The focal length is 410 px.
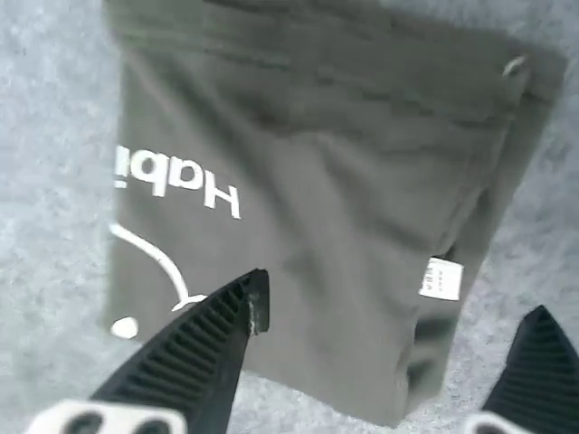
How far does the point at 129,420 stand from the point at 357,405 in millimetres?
168

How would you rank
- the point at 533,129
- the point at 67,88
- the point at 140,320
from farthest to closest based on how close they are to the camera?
1. the point at 140,320
2. the point at 67,88
3. the point at 533,129

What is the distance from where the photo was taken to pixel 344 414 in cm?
21.8

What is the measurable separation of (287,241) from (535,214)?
10.6cm

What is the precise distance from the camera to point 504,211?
0.561ft

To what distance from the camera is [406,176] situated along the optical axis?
0.17 metres

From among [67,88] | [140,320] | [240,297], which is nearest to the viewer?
[240,297]

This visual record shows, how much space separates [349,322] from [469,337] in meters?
0.06

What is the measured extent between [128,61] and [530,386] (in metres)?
0.18

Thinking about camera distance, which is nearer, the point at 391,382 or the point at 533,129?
the point at 533,129

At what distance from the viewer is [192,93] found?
6.88 inches

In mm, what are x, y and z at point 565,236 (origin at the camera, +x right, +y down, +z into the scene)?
(112, 8, 171)

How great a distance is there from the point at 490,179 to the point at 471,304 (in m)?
0.06

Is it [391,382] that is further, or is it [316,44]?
[391,382]

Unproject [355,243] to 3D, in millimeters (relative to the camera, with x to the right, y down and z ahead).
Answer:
(25, 12, 183)

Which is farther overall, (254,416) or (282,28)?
(254,416)

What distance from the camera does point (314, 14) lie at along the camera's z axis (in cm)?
15.9

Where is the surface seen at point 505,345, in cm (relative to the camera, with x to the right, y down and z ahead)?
(9.7, 6.0, 19.1)

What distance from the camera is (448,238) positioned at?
175 mm

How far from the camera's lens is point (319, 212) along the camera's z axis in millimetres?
182

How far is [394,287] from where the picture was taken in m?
0.19

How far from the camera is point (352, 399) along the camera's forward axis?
213 millimetres

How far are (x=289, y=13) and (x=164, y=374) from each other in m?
0.14
